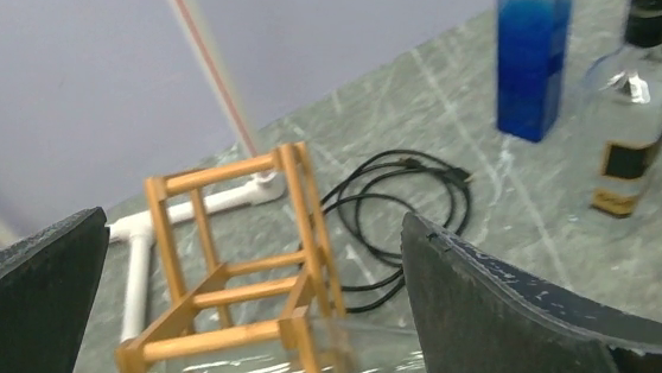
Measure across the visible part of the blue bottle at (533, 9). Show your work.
Actual size ≈ 7.1 cm
Opposite edges: (497, 7), (569, 11)
Size in the image = √((569 - 497)² + (11 - 7)²) = 72 px
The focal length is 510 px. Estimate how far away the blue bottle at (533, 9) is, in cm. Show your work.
Distance from the camera = focal length × actual size / size in the image = 510 × 7.1 / 72 = 50.3 cm
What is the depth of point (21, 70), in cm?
64.0
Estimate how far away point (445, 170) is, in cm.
64.4
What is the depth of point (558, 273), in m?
0.524
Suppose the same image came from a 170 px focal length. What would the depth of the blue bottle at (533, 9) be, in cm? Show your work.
Distance from the camera = focal length × actual size / size in the image = 170 × 7.1 / 72 = 16.8 cm
